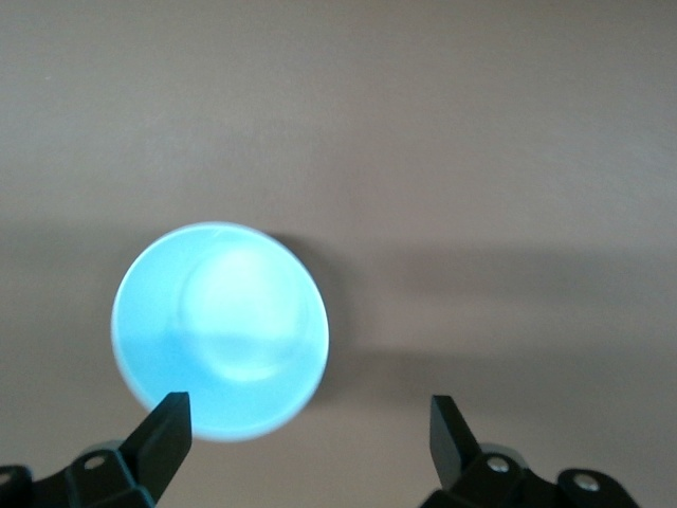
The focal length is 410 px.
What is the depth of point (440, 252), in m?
0.251
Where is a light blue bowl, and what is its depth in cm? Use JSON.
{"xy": [219, 316], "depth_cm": 26.0}
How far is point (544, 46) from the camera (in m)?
0.234
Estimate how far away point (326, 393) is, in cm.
26.6
